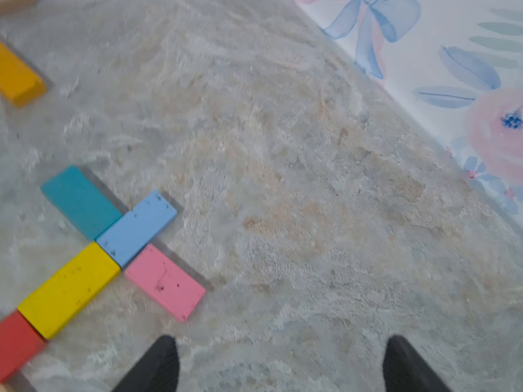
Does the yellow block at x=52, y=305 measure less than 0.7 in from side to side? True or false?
False

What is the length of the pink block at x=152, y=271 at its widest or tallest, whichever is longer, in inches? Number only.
2.4

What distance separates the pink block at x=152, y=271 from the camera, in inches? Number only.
10.2

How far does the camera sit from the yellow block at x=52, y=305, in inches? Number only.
9.0

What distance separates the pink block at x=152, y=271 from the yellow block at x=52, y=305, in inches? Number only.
2.6

